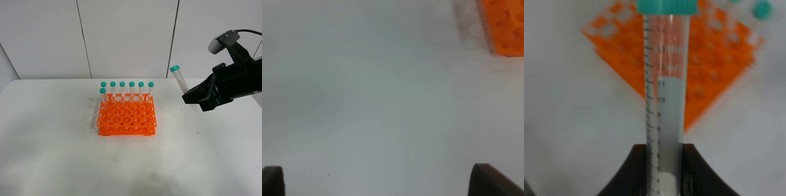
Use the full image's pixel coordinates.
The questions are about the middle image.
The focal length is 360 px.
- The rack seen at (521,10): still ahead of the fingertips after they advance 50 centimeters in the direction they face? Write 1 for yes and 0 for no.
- 0
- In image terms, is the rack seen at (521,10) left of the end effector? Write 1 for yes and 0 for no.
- 0
